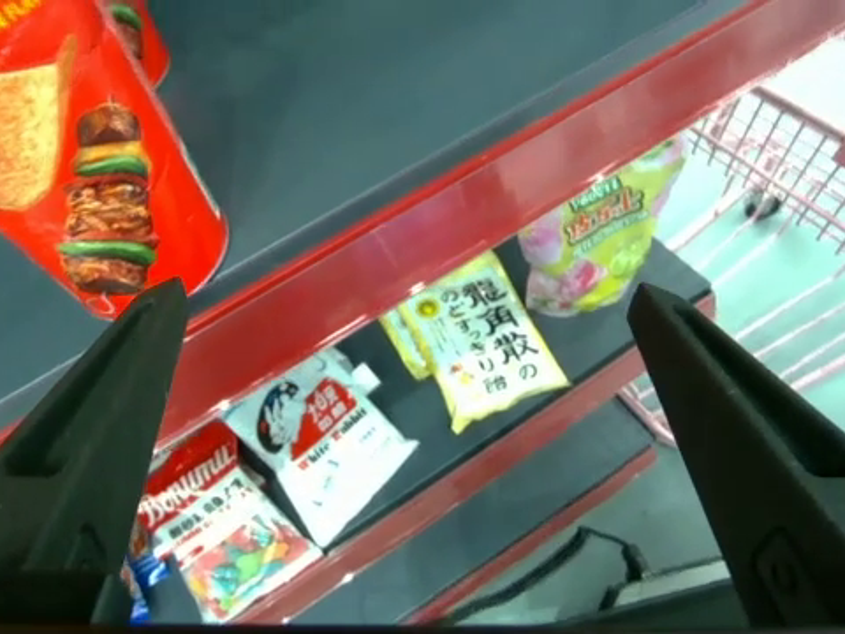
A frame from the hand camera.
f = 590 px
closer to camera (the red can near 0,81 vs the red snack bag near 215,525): red can
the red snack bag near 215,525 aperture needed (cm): 10
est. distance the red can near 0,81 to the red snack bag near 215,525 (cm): 49
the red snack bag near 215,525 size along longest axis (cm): 16
